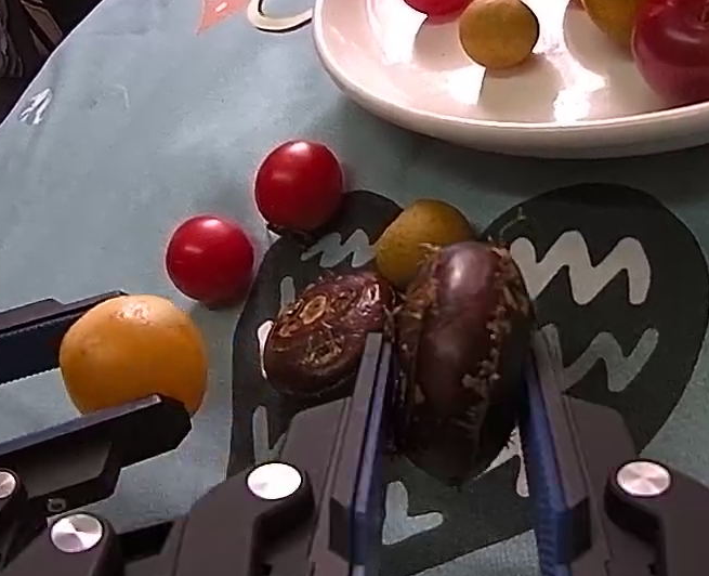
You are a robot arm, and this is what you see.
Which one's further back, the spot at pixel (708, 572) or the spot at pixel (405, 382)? It would be the spot at pixel (405, 382).
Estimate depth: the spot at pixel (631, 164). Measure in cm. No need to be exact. Estimated at 18 cm.
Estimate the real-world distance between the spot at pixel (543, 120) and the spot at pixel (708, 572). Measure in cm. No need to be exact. Straight line: 16 cm.
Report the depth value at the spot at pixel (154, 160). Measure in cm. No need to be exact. Its depth is about 31 cm.
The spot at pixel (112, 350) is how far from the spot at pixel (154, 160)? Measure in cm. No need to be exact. roughly 17 cm
